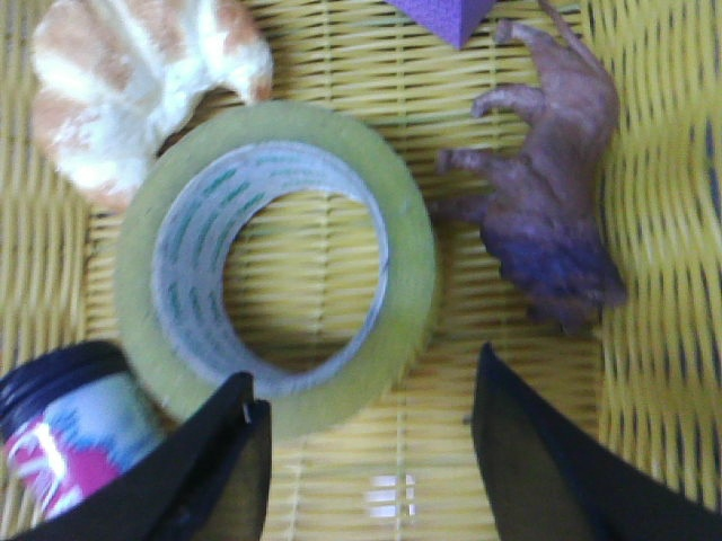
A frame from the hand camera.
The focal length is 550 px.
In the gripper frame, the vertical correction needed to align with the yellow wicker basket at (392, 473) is 85 millimeters down.
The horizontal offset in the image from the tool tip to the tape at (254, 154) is 40 millimeters to the left.
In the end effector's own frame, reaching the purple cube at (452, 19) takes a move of 32 millimeters to the right, 81 millimeters up and 133 millimeters forward.
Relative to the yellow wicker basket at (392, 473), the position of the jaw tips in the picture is higher.
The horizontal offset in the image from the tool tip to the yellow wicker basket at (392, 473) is 10 millimeters to the right.
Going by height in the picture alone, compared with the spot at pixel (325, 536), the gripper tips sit higher.
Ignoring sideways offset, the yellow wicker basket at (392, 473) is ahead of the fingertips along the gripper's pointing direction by 77 millimeters.
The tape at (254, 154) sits 194 millimeters from the camera.
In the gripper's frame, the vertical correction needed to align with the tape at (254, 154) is 36 millimeters up.
